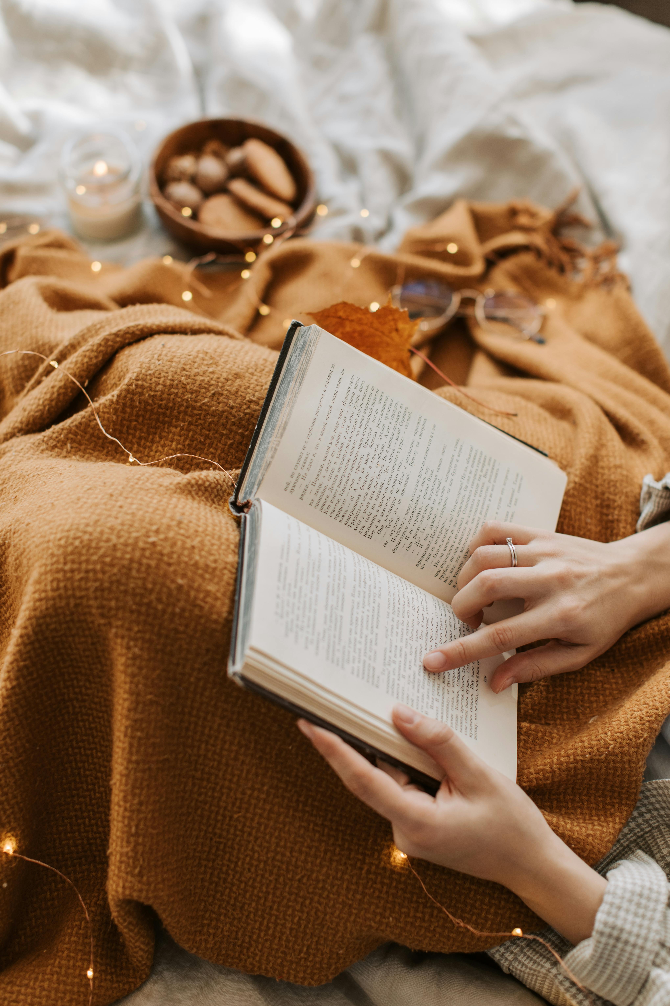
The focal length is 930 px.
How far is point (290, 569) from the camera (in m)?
0.50
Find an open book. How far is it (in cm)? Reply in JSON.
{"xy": [373, 547], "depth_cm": 55.8}
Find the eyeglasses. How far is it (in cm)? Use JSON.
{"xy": [453, 306], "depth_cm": 80.4}
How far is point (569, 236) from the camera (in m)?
0.86
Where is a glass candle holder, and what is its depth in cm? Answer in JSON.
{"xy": [102, 184], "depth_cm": 80.4}
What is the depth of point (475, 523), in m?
0.58
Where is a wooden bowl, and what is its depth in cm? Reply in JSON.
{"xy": [231, 139], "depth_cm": 86.0}
